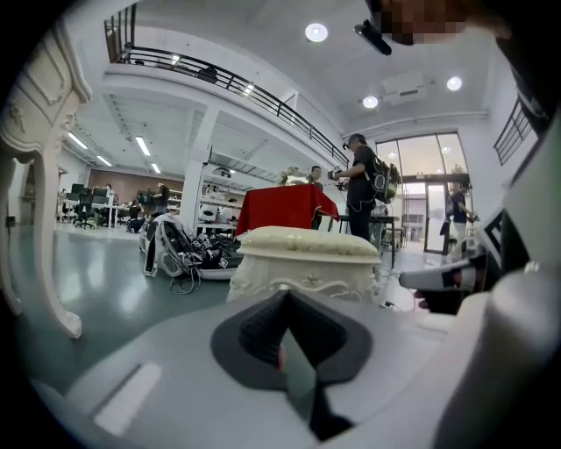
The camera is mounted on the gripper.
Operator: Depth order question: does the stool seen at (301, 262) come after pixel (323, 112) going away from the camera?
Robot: no
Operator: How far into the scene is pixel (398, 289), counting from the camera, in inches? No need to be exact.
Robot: Pixel (398, 289) lies at roughly 31 inches from the camera.
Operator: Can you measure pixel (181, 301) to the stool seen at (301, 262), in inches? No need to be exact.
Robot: The stool seen at (301, 262) lies at a distance from pixel (181, 301) of about 26 inches.
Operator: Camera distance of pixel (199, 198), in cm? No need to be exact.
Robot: The camera sees pixel (199, 198) at a depth of 181 centimeters.
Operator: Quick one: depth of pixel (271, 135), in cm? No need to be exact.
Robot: The z-distance from the camera to pixel (271, 135) is 250 centimeters.
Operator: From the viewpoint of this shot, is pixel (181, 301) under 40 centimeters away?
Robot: no
